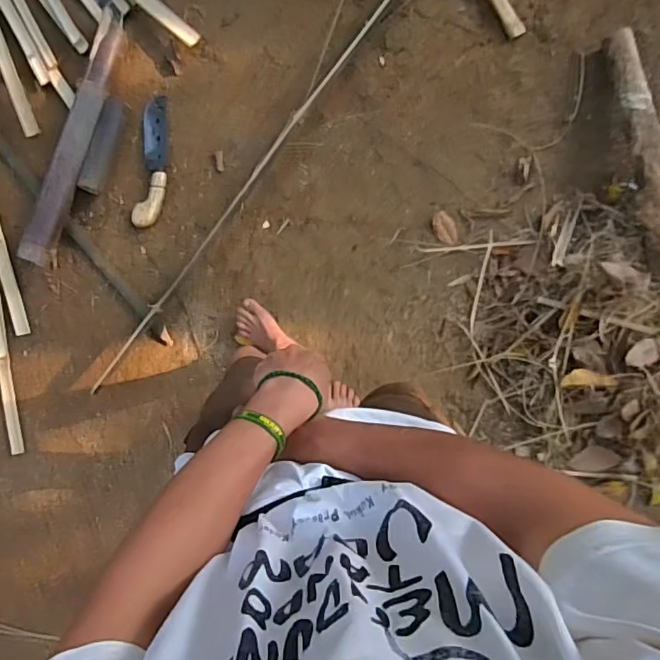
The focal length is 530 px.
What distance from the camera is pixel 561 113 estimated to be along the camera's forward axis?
146.9 centimetres

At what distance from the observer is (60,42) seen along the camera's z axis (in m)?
1.524

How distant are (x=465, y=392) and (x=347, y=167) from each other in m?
0.675

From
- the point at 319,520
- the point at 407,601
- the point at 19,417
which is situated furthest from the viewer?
the point at 19,417

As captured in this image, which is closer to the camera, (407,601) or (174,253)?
(407,601)

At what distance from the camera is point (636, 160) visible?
1.413 metres

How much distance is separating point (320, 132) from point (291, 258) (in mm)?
350

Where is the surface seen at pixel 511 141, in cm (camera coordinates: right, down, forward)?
(44.8, -47.7, 148.0)

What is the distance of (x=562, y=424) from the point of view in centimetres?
136.8

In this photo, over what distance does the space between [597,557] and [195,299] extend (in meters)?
1.301

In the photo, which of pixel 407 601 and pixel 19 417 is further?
pixel 19 417

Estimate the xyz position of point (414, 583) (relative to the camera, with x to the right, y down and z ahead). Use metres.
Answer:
(0.044, 0.140, 0.295)

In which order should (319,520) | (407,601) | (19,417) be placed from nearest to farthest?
(407,601) → (319,520) → (19,417)

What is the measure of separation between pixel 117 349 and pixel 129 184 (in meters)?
0.482

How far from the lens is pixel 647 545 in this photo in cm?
29.4

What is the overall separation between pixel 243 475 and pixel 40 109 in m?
1.539

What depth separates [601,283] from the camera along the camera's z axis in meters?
1.340

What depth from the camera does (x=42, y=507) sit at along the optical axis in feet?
4.808

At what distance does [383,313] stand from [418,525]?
115.0 cm

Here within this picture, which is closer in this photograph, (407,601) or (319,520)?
(407,601)

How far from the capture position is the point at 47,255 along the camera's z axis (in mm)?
1402

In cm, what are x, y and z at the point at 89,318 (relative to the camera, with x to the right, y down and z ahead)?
(-70.0, -3.3, 146.2)

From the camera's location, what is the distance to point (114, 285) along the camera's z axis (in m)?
1.463
